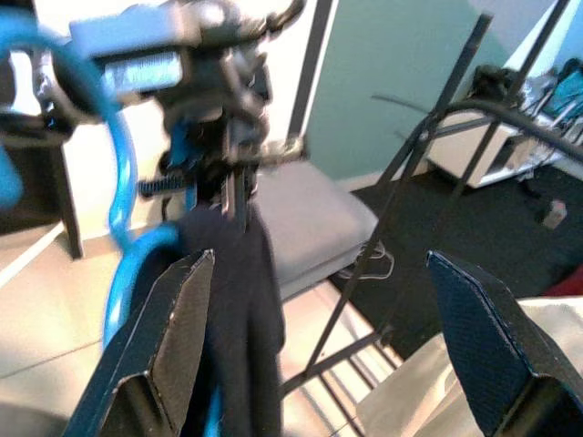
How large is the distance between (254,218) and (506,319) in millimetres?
201

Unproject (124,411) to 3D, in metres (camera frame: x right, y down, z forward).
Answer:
(-0.029, 0.035, 0.064)

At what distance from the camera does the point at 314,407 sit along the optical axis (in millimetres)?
951

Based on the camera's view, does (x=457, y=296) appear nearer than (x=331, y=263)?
Yes

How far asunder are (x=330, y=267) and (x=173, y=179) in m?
0.84

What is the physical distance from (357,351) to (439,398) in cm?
55.2

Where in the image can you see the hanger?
(119, 200)

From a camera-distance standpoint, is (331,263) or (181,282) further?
(331,263)

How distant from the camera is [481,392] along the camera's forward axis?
0.08 metres

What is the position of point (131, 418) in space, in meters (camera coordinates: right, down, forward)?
(-0.029, 0.038, 0.066)

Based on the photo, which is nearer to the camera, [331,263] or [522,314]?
[522,314]

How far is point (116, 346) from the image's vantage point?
72mm

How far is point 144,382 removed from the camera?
0.218 feet

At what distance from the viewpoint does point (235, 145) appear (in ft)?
0.82

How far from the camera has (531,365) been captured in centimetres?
6.7

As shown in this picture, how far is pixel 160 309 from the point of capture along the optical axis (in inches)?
3.10

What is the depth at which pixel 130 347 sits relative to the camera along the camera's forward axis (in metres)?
0.07
